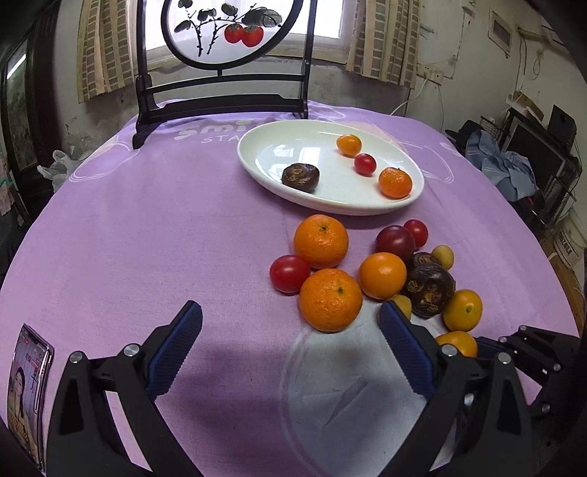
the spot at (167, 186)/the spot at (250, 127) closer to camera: the spot at (167, 186)
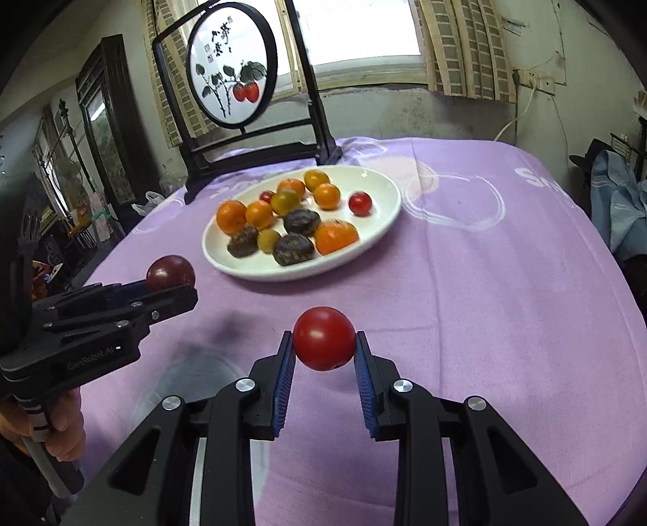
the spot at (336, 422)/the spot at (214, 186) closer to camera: the spot at (336, 422)
